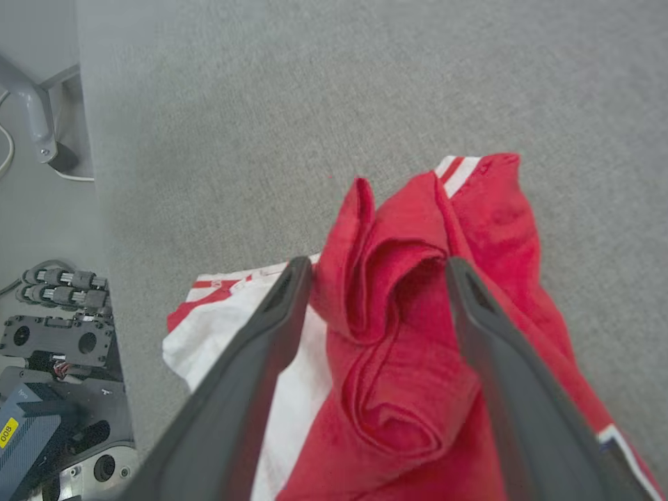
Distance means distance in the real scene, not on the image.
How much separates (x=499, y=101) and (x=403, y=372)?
0.508ft

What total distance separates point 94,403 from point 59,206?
0.497 meters

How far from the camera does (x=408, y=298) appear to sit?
0.397 ft

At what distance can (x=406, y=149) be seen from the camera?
181 mm

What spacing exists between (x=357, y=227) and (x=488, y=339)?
59 mm

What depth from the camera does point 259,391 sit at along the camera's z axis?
2.86 inches

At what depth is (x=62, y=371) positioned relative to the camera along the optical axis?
1.518ft

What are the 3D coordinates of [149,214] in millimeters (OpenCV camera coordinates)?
(-116, -23, 228)

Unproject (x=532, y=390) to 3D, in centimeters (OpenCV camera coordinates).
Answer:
(3.8, 2.7, 6.2)

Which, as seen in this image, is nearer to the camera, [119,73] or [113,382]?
[119,73]

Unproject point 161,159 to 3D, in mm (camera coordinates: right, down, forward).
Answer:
(-113, -60, 236)

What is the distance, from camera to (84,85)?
298 mm

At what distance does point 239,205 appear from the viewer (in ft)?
0.665

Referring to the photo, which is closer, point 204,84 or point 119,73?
point 204,84

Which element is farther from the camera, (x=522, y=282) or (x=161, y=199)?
(x=161, y=199)

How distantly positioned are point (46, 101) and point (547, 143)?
0.984 metres

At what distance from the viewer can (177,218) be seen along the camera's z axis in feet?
0.713

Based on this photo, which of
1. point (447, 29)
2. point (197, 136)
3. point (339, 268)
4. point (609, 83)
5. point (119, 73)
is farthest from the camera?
point (119, 73)

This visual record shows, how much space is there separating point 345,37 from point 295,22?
0.042m

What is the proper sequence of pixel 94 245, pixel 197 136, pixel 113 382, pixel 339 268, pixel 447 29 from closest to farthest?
1. pixel 339 268
2. pixel 447 29
3. pixel 197 136
4. pixel 113 382
5. pixel 94 245

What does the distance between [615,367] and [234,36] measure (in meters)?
0.299

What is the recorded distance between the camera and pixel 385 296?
0.370 feet

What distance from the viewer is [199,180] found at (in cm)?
21.8
